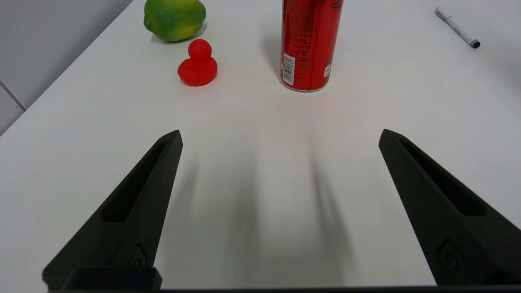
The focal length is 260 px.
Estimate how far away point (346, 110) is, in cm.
27.7
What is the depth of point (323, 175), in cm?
22.0
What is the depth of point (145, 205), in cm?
8.1
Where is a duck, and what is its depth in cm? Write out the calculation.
Pixel: (197, 64)
Opposite edges: (190, 85), (210, 45)
Span in pixels = √((210 − 190)² + (85 − 45)²) = 45 px
Actual span ≈ 5.1 cm
Depth = focal length × actual span ÷ span in pixels = 260 × 5.1 ÷ 45 = 29.5 cm
